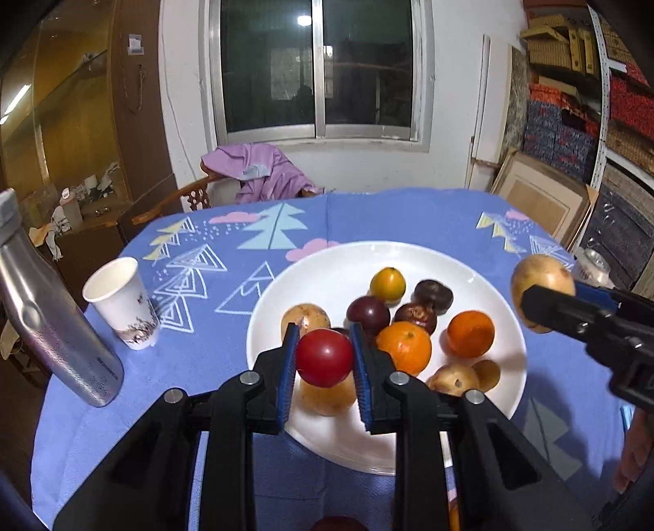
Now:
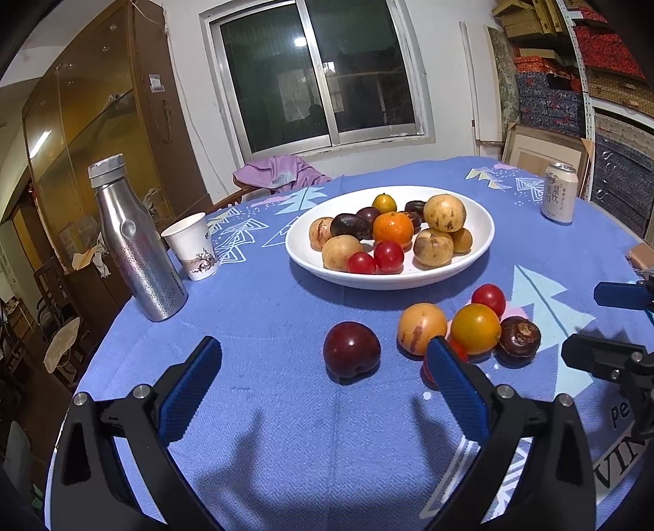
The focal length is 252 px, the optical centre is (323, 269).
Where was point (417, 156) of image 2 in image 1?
[405, 164]
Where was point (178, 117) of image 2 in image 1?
[153, 84]
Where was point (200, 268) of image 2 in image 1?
[136, 340]
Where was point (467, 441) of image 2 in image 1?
out of view
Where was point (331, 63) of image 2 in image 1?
[330, 48]
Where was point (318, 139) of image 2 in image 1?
[301, 128]
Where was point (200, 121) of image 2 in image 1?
[177, 91]
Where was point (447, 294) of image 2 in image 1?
hidden
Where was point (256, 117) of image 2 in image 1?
[239, 94]
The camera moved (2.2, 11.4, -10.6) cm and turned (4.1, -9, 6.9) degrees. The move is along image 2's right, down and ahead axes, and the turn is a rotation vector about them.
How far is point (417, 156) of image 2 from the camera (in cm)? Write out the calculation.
In image 1: (405, 164)
Lens distortion: too large to triangulate
Depth: about 130.4 cm
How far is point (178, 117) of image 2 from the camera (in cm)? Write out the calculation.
In image 1: (153, 84)
Lens distortion: too large to triangulate
Depth: about 103.2 cm
